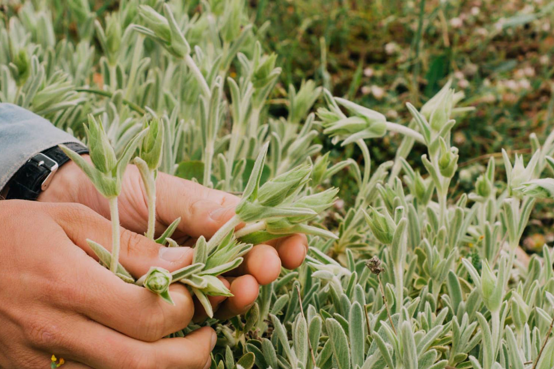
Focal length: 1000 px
Is the spot at (39, 221) farther from the camera than the wristwatch, or is it the other way around?
[a] the spot at (39, 221) [b] the wristwatch

b

Is the spot at (262, 306) farther from the camera than the spot at (66, 345), or is it the other way around?
[a] the spot at (66, 345) [b] the spot at (262, 306)

b

Is distance camera to the spot at (34, 248) smaller than 40 in?
[a] Yes [b] No

a

